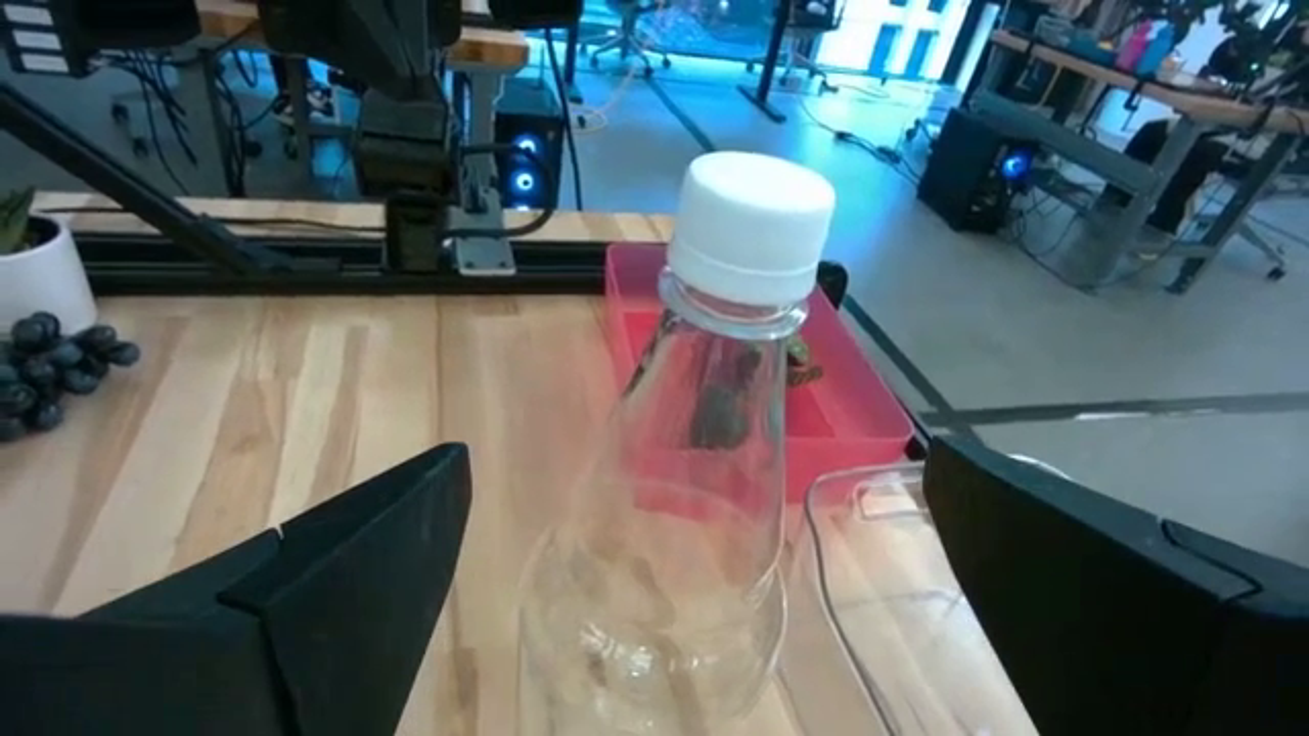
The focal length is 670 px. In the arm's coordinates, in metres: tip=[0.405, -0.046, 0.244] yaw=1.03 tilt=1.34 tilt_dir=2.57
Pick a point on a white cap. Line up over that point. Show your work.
White cap: at (757, 205)
Where the gripper would land: below the image
Error right in the image ≈ 0.005 m
Error up in the image ≈ 0.034 m
Image right, in the arm's axes = (cos(yaw), sin(yaw)) = (cos(1.03), sin(1.03)) = (0.515, 0.857)
Image up, in the arm's axes = (-sin(yaw), cos(yaw)) = (-0.857, 0.515)
Move = error right × image right + error up × image up = 0.005 × (0.515, 0.857) + 0.034 × (-0.857, 0.515) = (-0.027, 0.022) m
New position = tip + move = (0.405, -0.046) + (-0.027, 0.022) = (0.378, -0.024) m
Length of the move = √((-0.027)² + 0.022²) = 0.035 m
Lined up before moving (within 0.02 m)? 0.035 ≥ 0.02, so no
